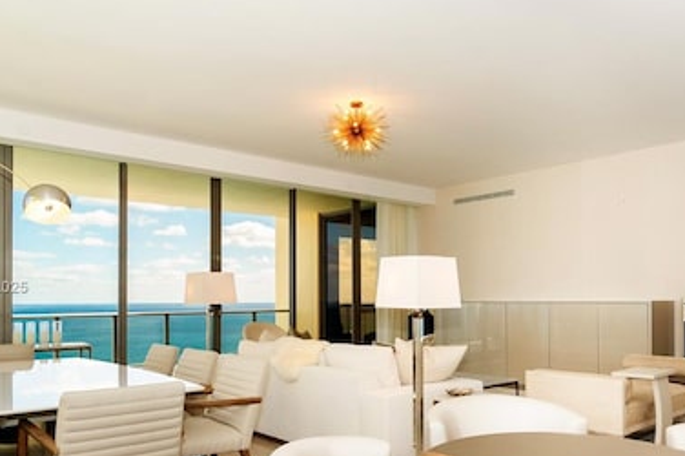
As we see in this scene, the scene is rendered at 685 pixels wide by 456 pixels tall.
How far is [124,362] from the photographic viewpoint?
6097 mm

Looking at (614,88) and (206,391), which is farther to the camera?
(614,88)

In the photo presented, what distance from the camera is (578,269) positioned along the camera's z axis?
676 centimetres

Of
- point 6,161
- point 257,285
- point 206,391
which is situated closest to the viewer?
point 206,391

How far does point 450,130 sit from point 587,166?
2.25 metres

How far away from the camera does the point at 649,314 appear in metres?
5.49

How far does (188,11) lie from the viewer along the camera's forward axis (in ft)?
11.3

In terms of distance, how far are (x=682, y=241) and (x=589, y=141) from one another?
150 centimetres

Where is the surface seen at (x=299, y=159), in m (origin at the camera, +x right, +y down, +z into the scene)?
(-0.50, -0.80, 6.88)

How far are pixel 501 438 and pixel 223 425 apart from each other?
1832mm

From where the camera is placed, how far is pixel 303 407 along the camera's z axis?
4.00 m

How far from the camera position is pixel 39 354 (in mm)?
5725

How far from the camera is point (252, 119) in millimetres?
5362

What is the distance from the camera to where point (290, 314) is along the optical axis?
751 cm

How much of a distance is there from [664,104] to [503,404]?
3757 millimetres

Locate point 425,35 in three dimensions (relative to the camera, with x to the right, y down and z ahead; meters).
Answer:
(0.54, -1.20, 3.64)

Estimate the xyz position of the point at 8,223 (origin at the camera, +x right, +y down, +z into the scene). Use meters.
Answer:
(-3.16, -0.01, 5.53)

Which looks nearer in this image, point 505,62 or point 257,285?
point 505,62

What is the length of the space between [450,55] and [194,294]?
9.75 ft

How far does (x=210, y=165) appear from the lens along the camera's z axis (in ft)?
20.9

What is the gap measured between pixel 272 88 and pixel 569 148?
11.8 ft

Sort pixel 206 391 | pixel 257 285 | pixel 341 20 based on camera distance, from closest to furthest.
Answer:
pixel 206 391, pixel 341 20, pixel 257 285

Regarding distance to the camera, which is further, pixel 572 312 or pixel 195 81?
pixel 572 312
